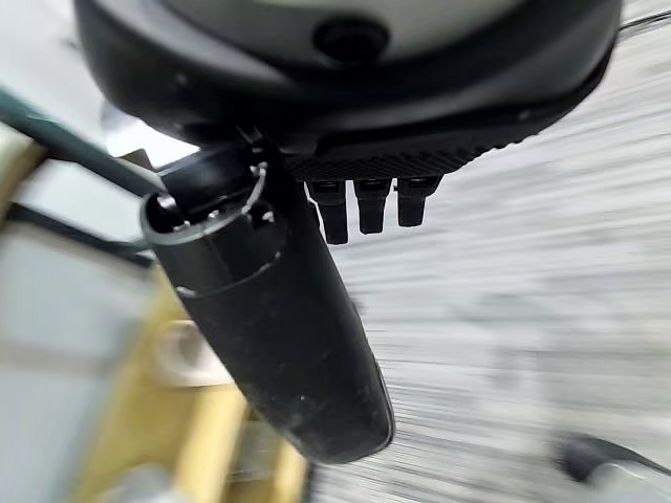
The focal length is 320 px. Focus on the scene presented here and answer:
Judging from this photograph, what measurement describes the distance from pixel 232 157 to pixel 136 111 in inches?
0.63

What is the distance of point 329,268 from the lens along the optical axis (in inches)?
2.99

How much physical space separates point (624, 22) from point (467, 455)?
3.211ft

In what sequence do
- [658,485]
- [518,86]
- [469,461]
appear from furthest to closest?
[469,461]
[658,485]
[518,86]

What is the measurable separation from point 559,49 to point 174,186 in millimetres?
66

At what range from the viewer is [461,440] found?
563 mm

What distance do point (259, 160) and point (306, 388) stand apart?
5.7 centimetres

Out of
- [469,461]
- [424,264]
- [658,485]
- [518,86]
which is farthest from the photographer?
[424,264]

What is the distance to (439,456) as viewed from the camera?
57.4 cm

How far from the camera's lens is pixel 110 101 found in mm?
52

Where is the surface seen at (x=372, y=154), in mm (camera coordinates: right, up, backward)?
(8, 22, -66)

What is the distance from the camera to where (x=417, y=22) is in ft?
0.140

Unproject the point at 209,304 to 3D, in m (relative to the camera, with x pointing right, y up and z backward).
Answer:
(-0.025, -0.009, -0.064)

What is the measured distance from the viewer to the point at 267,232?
0.060 m

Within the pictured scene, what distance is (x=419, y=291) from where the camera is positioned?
28.60 inches

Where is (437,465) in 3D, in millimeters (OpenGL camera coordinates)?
(186, -370, -569)

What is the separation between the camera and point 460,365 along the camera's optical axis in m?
0.609

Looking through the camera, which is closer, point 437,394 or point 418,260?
point 437,394

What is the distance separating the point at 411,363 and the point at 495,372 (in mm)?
161

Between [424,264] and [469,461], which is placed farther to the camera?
[424,264]

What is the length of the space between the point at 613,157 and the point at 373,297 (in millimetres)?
557

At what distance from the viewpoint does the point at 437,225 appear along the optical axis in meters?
0.770

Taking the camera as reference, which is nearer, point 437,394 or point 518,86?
point 518,86
